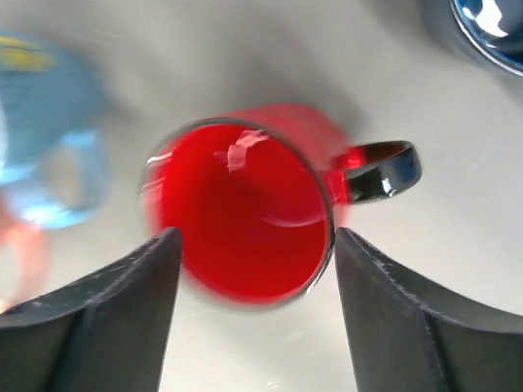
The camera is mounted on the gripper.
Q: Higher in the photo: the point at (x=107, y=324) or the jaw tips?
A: In the photo, the jaw tips appear higher than the point at (x=107, y=324).
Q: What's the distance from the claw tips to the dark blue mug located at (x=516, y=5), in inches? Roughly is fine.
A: My estimate: 7 inches.
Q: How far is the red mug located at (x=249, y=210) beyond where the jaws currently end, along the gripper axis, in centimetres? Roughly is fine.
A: I'd say 5 centimetres.
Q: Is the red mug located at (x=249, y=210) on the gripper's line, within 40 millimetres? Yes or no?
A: no
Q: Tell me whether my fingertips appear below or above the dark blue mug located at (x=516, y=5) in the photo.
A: The fingertips appear below the dark blue mug located at (x=516, y=5) in the photo.
